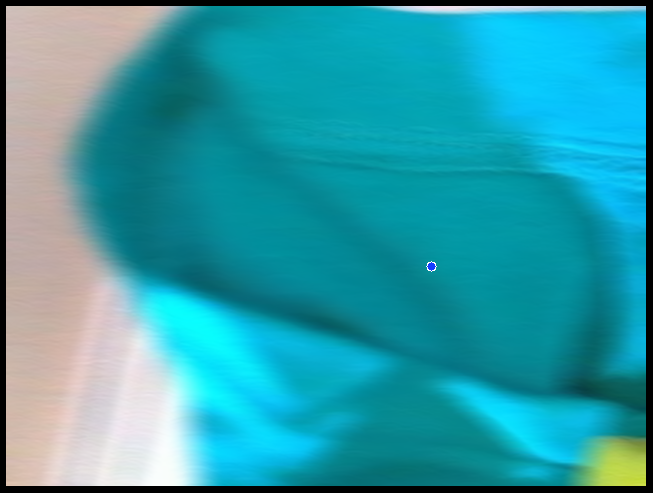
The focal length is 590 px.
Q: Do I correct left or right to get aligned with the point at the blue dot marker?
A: right
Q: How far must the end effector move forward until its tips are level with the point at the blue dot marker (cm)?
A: 6.1 cm
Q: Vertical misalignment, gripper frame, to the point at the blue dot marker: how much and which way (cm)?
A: up by 0.5 cm
